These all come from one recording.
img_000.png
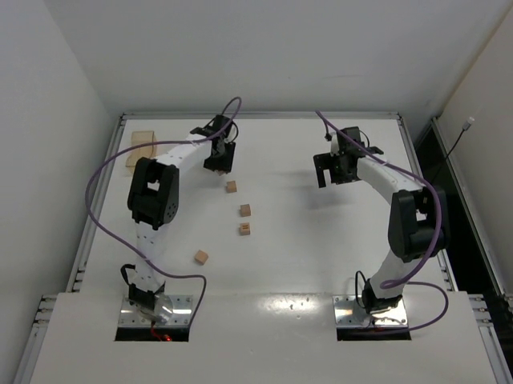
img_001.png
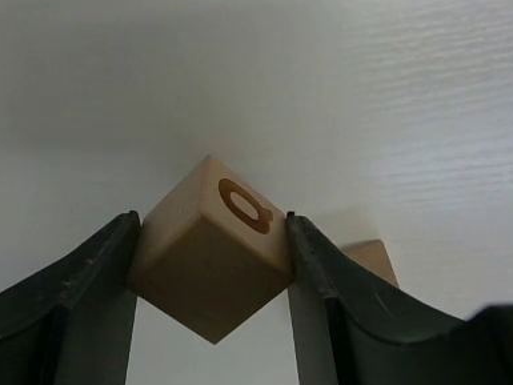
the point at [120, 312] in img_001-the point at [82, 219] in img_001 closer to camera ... the point at [120, 312] in img_001
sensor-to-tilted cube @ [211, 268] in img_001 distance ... 120 mm
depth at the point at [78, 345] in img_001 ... 88 mm
